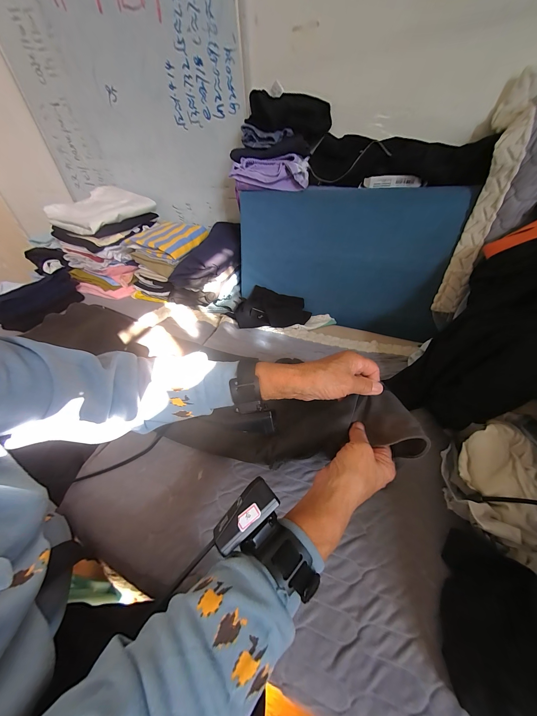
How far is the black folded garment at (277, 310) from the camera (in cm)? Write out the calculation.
Endpoints: (234, 315), (311, 314)
Physical size ≈ 23.2 cm
Size in pixels = √((311 - 234)² + (315 - 314)²) = 77 px
Focal length ≈ 240 px
Distance from the camera = focal length · physical size / size in pixels = 240 · 23.2 / 77 = 72.3 cm
